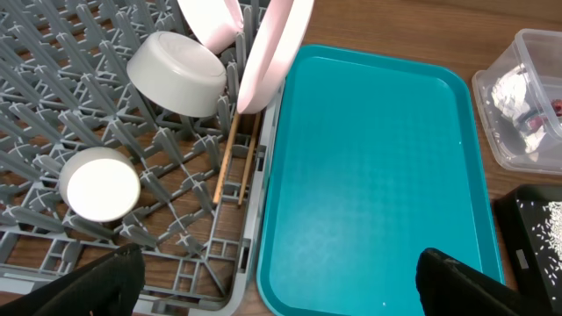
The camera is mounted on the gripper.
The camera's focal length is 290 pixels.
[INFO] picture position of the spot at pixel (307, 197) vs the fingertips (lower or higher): higher
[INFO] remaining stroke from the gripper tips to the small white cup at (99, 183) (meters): 0.142
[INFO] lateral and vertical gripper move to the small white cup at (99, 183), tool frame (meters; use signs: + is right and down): [-0.159, 0.056]
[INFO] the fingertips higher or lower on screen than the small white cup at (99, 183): lower
